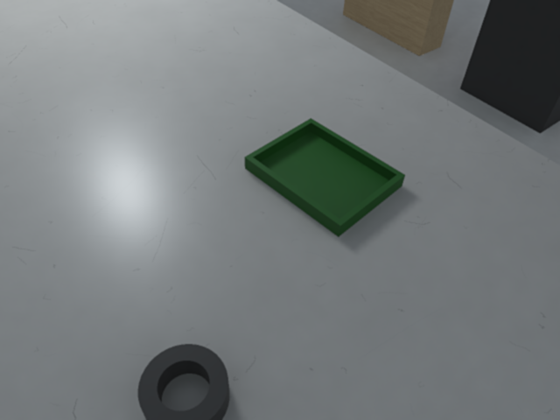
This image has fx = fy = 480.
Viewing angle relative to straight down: 44°
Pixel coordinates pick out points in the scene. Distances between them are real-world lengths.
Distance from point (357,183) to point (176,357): 231 mm
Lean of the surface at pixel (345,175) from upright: 90°
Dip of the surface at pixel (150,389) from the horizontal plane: 0°
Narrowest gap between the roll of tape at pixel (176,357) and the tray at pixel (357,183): 148 mm
